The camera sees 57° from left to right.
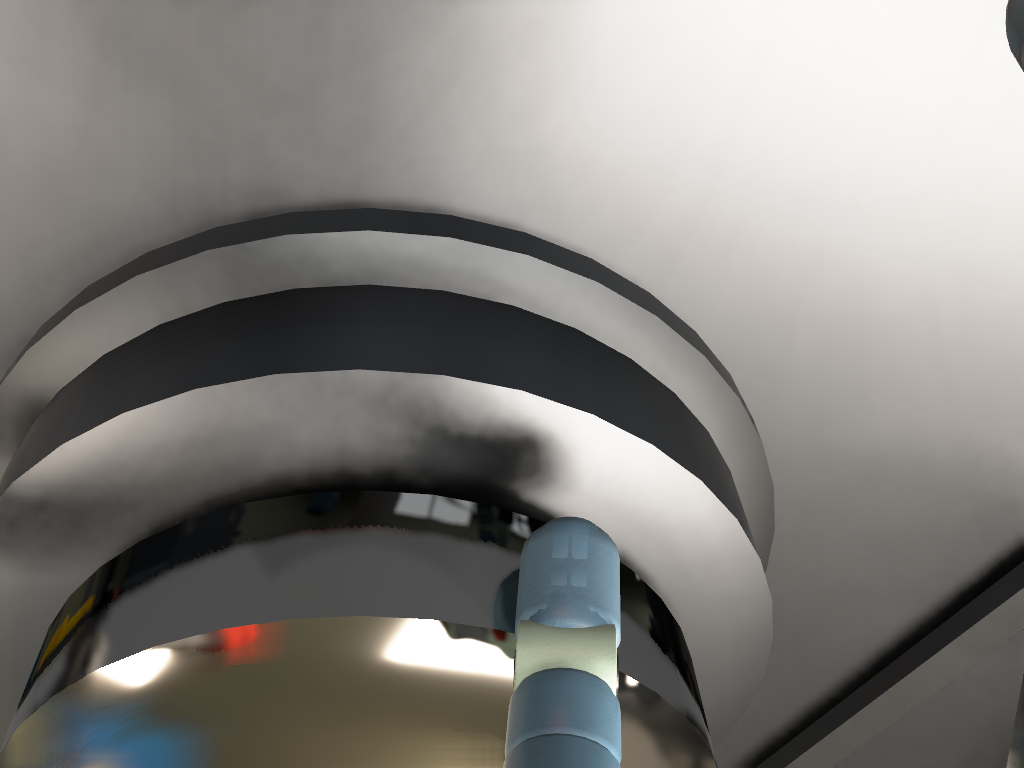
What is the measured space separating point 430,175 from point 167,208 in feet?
0.188

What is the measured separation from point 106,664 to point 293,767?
0.127ft

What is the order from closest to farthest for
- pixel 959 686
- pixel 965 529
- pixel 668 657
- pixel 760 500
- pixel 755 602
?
pixel 668 657 → pixel 755 602 → pixel 760 500 → pixel 965 529 → pixel 959 686

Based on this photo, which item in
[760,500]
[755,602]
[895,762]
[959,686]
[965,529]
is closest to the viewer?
[755,602]

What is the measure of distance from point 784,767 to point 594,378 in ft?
0.704

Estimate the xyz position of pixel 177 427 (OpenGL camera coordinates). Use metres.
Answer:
(-0.064, -0.008, -0.183)

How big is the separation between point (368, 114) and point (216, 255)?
0.144ft

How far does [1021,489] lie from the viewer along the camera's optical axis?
0.275 metres

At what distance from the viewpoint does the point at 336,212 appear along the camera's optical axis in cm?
20.6

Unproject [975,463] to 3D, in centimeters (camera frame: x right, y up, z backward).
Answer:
(13.1, -2.2, -26.8)

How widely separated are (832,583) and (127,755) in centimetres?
21.1

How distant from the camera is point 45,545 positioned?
19.7 centimetres

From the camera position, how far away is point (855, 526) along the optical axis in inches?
11.07

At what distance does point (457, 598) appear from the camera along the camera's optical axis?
168 mm

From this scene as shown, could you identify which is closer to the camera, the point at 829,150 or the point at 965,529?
the point at 829,150

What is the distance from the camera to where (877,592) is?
11.86 inches

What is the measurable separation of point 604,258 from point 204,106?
3.62 inches

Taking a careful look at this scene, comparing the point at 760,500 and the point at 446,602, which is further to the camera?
the point at 760,500

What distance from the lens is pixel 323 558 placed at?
17.1 centimetres

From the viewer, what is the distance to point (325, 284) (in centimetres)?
20.2

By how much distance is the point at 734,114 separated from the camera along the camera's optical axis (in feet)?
0.653

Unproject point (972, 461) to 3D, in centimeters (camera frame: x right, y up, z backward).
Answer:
(13.0, -2.2, -26.7)

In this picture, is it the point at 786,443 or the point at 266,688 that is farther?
the point at 786,443
